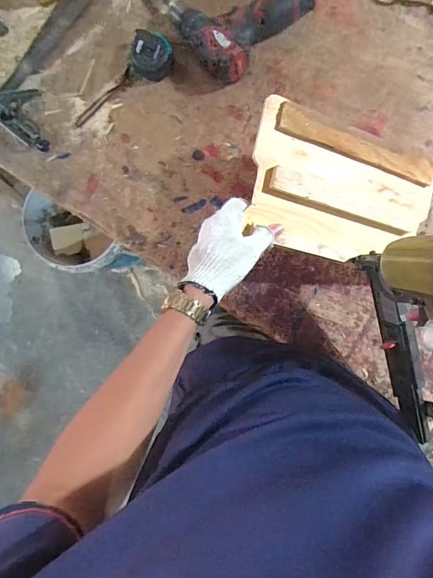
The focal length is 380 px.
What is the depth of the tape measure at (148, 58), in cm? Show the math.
Endpoints: (150, 31), (150, 81)
Actual size ≈ 7.8 cm
Size in pixels = 81 - 31 = 50 px
Depth = focal length · actual size / size in pixels = 380 · 7.8 / 50 = 59.3 cm
